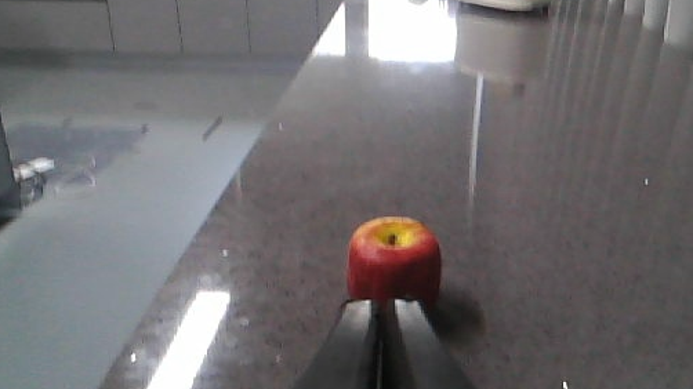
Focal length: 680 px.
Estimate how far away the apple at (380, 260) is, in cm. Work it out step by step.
Real size ≈ 6.4 cm
Edge pixels: (347, 260), (441, 260)
Size in the image = 441 − 347 = 94 px
Distance = focal length × real size / size in the image = 680 × 6.4 / 94 = 46.3 cm
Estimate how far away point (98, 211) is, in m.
2.526
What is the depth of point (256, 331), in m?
0.461
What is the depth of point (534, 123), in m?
0.861
